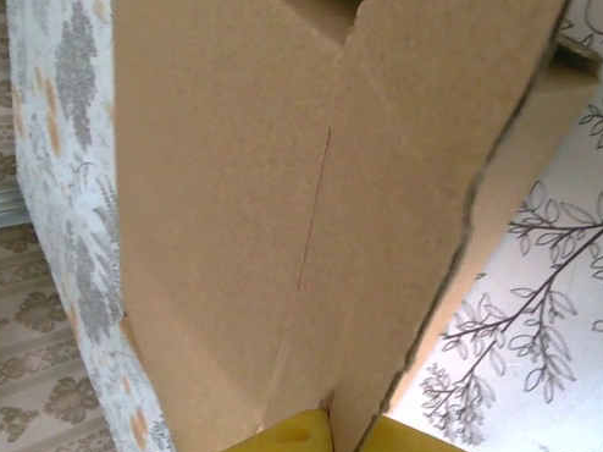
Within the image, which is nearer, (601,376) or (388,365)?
(388,365)

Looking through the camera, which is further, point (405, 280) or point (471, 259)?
point (471, 259)

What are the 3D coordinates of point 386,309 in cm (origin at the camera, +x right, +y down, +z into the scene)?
(1.3, 1.3, 7.2)

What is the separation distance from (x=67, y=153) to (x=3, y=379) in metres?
0.393

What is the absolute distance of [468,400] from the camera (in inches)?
5.18

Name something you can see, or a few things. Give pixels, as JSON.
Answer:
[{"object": "cardboard", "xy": [227, 204]}]

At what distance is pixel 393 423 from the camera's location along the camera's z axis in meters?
0.079

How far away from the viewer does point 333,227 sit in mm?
85

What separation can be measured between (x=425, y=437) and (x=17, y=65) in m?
0.603

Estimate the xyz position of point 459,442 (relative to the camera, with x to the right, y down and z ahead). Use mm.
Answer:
(48, 65, 137)

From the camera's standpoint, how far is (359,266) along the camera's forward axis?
7.8 cm

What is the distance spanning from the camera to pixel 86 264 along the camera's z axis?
490 millimetres

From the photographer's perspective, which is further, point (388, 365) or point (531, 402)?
point (531, 402)

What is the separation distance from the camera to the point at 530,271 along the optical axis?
10.9cm

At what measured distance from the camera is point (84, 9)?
323 mm

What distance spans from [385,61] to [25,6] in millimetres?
495

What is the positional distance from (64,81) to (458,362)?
392 mm

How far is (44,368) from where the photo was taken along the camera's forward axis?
679 mm
